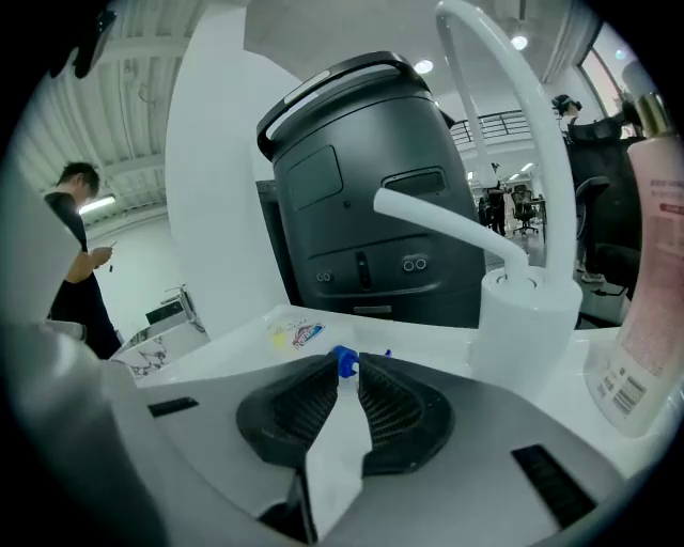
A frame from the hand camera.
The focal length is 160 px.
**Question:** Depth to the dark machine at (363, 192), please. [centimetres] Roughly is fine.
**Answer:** 32 cm.

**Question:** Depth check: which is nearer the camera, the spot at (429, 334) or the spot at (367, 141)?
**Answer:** The spot at (429, 334).

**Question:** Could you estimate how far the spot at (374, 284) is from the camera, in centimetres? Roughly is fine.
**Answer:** 37 cm.

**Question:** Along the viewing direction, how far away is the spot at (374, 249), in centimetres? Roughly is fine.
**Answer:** 35 cm.

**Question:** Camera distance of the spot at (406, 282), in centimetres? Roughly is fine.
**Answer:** 34 cm.

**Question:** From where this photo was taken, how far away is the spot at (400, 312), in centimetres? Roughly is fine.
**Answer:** 36 cm.

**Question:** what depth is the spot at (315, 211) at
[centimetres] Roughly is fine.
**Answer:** 39 cm.

